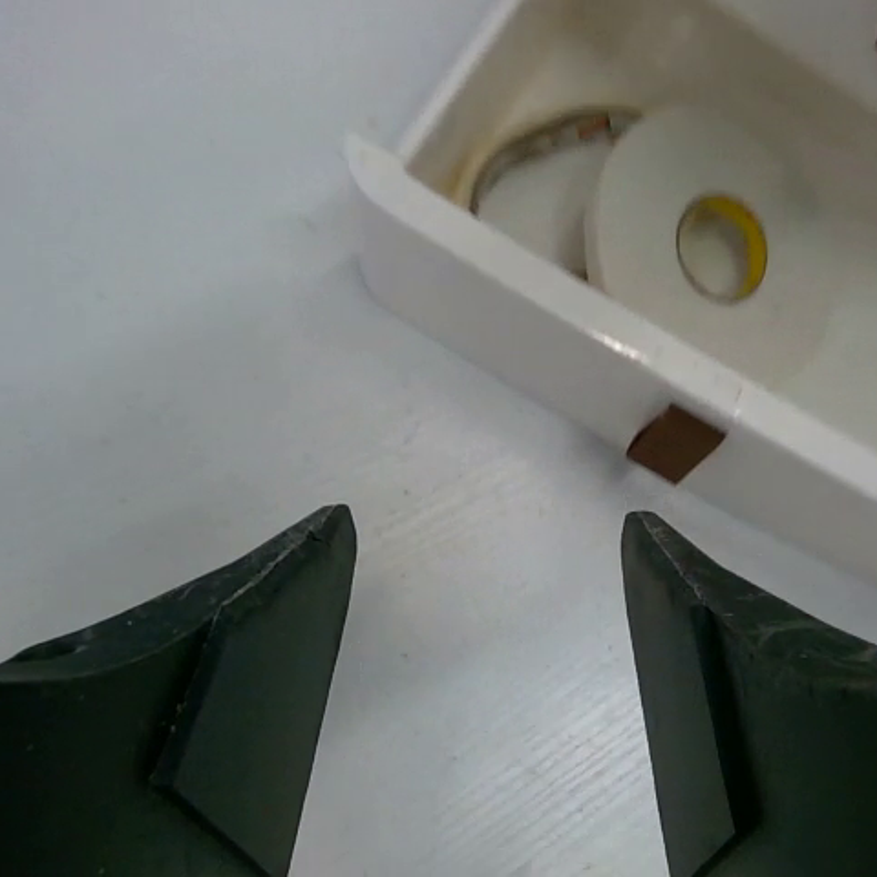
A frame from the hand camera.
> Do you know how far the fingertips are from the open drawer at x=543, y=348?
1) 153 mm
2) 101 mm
2) 101 mm
